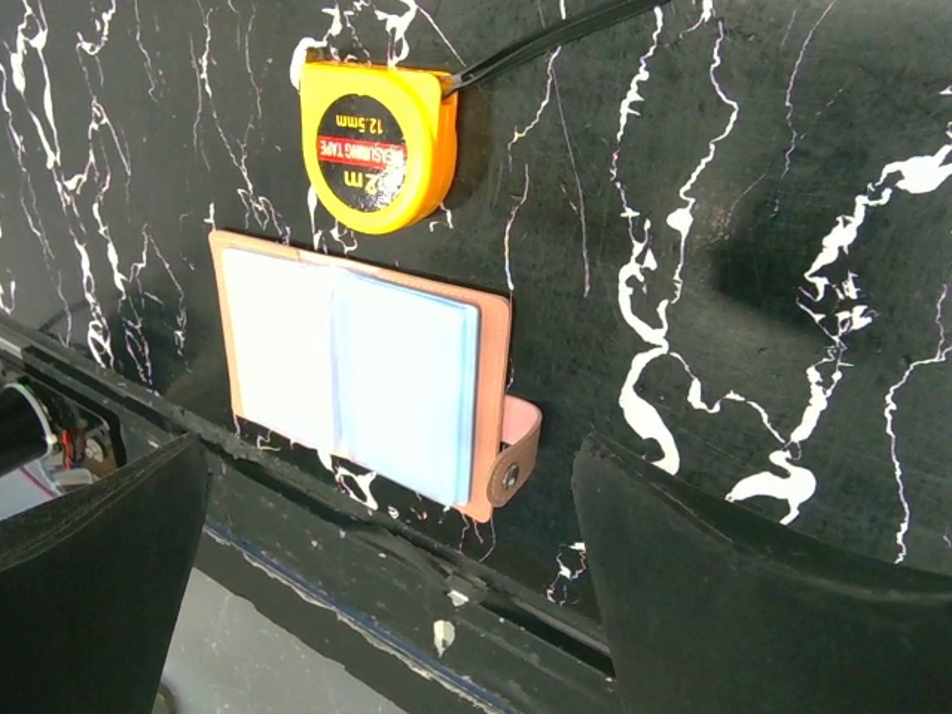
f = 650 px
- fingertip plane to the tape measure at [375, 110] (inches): 4.7
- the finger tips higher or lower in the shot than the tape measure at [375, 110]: lower
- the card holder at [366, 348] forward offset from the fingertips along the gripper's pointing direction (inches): 4.1
